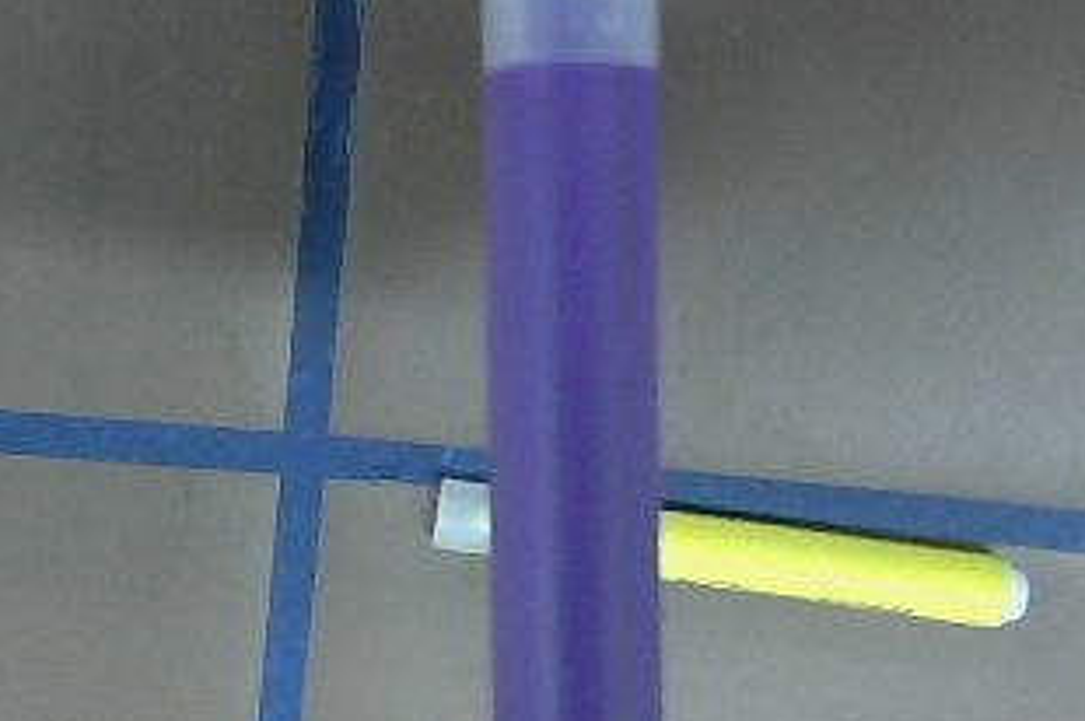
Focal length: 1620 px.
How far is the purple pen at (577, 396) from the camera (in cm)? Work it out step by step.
Physical size ~ 1.4 cm
Edge pixels: (491, 398), (655, 396)
Size in pixels = sqrt((655 - 491)**2 + (398 - 396)**2) = 164 px
Depth = focal length * physical size / size in pixels = 1620 * 1.4 / 164 = 13.8 cm
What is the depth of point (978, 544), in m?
0.382
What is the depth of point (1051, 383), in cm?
37.4
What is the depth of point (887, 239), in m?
0.365
